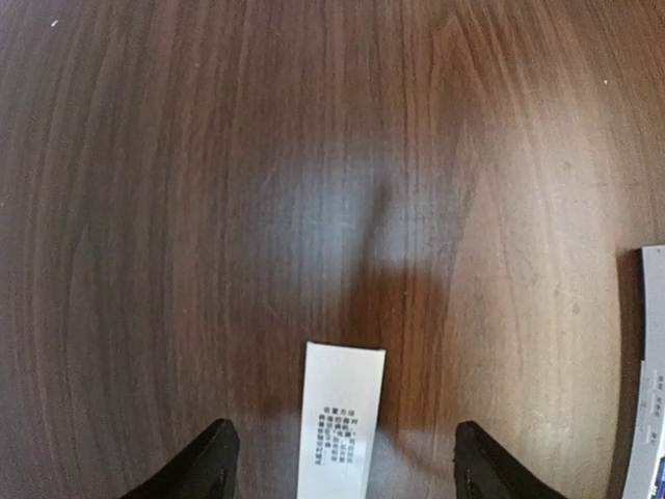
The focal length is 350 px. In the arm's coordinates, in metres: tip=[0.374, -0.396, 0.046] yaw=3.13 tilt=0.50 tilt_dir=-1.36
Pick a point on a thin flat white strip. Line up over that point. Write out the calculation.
Thin flat white strip: pixel (343, 421)
Going straight down, the gripper lands at: (355, 406)
Error right in the picture ≈ -0.004 m
Error up in the picture ≈ -0.007 m
Picture right, in the arm's axes = (cos(yaw), sin(yaw)) = (cos(3.13), sin(3.13)) = (-1.000, 0.012)
Picture up, in the arm's axes = (-sin(yaw), cos(yaw)) = (-0.012, -1.000)
Move = error right · picture right + error up · picture up = -0.004 · (-1.000, 0.012) + (-0.007) · (-0.012, -1.000) = (0.004, 0.007) m
New position = tip + move = (0.374, -0.396) + (0.004, 0.007) = (0.378, -0.389) m
Distance to move = √(0.004² + 0.007²) = 0.008 m
Lined up before the move (within 0.02 m)? 0.008 < 0.02, so yes
